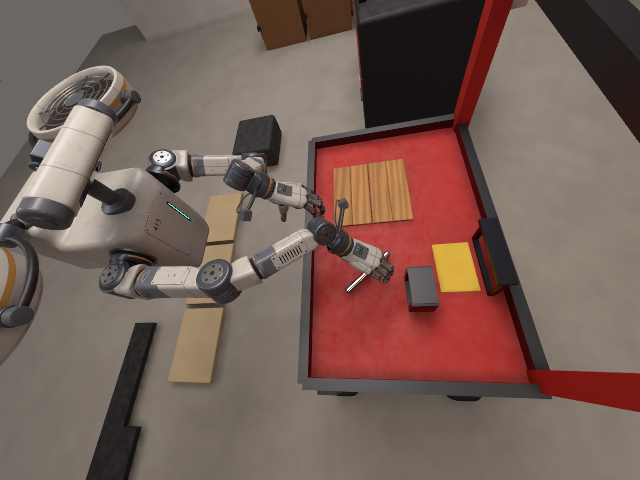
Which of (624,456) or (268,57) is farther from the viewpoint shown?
(268,57)

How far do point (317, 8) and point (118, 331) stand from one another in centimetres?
361.9

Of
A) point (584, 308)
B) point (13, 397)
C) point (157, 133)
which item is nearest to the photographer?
point (584, 308)

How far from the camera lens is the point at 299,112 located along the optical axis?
2.502 meters

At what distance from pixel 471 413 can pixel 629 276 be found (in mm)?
1106

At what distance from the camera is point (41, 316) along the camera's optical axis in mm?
2102

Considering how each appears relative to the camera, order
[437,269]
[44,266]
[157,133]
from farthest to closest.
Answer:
1. [157,133]
2. [44,266]
3. [437,269]

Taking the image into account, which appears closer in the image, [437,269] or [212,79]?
[437,269]

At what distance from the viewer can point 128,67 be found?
12.590 ft

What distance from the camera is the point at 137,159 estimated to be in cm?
276.1

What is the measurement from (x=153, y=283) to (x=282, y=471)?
132.1cm

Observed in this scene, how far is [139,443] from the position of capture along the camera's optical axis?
59.49 inches

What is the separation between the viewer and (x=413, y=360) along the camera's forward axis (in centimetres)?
71.3

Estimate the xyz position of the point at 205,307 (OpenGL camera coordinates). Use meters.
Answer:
(-0.813, -0.479, -1.804)

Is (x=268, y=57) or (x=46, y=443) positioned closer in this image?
(x=46, y=443)

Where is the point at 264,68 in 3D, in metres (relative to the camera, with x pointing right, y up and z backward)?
(-0.653, 2.017, -2.988)

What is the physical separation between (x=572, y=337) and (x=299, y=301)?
4.792 feet

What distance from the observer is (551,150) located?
68.47 inches

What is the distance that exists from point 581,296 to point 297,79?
2958 millimetres

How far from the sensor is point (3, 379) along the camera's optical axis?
6.292ft

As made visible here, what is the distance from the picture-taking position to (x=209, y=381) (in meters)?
1.529

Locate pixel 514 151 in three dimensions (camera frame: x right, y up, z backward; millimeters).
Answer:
(1376, 626, -1798)

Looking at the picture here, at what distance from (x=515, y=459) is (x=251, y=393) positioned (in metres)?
1.328
